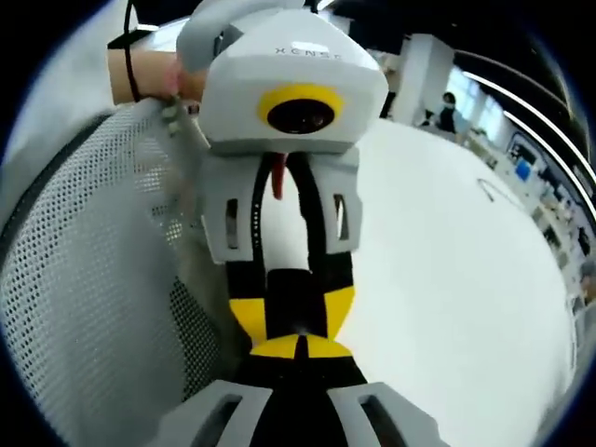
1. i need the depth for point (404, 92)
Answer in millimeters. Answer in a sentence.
Relative to the camera, point (404, 92) sits at a depth of 2550 millimeters.
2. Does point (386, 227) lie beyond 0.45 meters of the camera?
No.
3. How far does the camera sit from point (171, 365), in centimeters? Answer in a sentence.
From where the picture was taken, point (171, 365) is about 10.0 centimeters away.
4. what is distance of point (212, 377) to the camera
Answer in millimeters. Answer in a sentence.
Point (212, 377) lies at roughly 118 millimeters from the camera.
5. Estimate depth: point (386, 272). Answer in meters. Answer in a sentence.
The z-distance from the camera to point (386, 272) is 0.180 meters.
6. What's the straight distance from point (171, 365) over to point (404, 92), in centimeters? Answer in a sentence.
A straight line from point (171, 365) to point (404, 92) would be 431.4 centimeters long.
